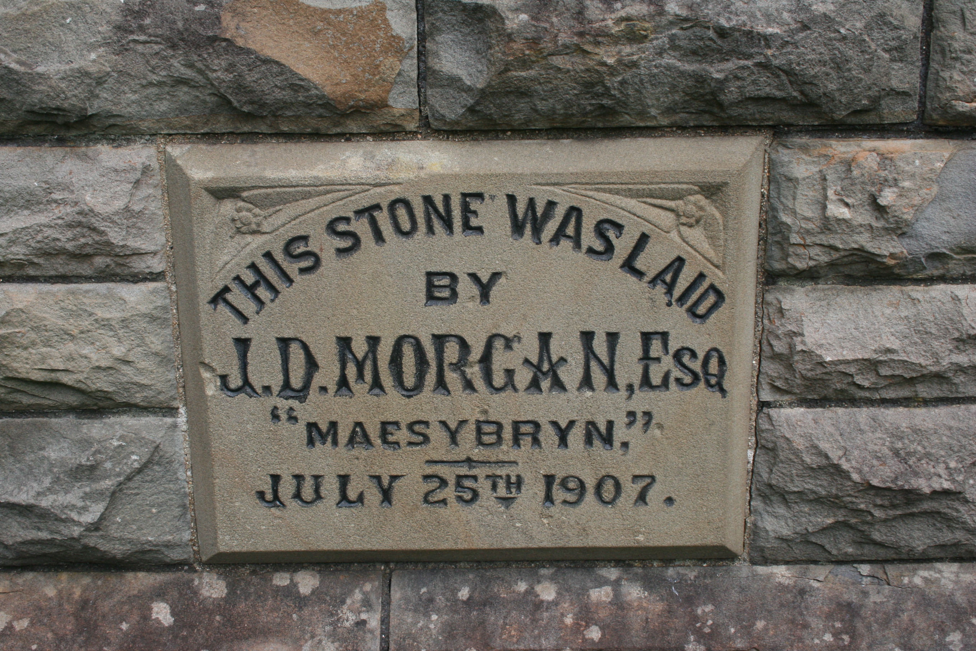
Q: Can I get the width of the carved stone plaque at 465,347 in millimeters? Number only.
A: 600
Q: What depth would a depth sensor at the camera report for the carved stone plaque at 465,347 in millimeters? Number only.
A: 777
